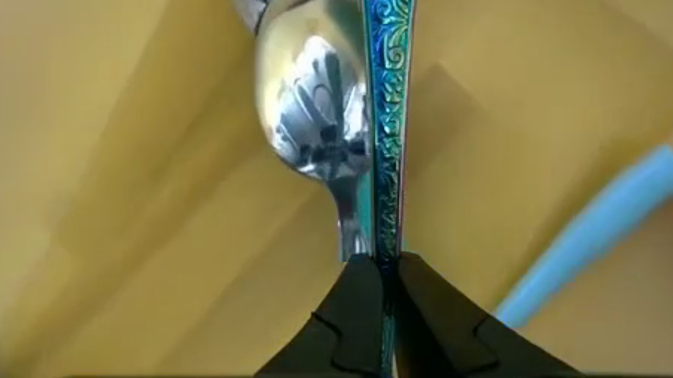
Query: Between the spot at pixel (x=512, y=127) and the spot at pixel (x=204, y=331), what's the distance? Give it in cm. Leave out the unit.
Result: 13.4
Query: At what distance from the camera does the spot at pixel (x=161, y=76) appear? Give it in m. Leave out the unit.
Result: 0.158
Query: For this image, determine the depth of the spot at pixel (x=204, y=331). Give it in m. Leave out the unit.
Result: 0.182
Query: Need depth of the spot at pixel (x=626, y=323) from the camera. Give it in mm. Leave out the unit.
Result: 181
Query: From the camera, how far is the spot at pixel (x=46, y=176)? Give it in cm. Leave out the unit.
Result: 16.7
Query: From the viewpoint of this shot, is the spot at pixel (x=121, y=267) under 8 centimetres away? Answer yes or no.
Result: No
